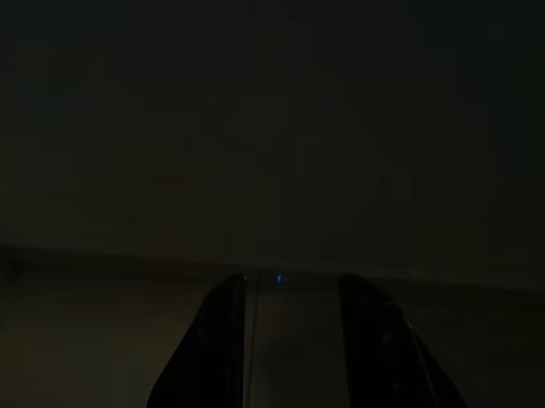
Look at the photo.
> closer one? the spot at pixel (x=316, y=36) / the spot at pixel (x=428, y=384)
[A] the spot at pixel (x=428, y=384)
[B] the spot at pixel (x=316, y=36)
[A] the spot at pixel (x=428, y=384)
> I'm wondering how far the spot at pixel (x=316, y=36) is from the spot at pixel (x=410, y=171).
[A] 41 cm
[B] 89 cm
[C] 19 cm
[D] 9 cm
[C] 19 cm
> Let me know the depth of the spot at pixel (x=410, y=171).
[A] 46 cm
[B] 24 cm
[C] 12 cm
[A] 46 cm
> depth check: the spot at pixel (x=527, y=316) beyond the spot at pixel (x=362, y=80)?
[A] No
[B] Yes
[B] Yes
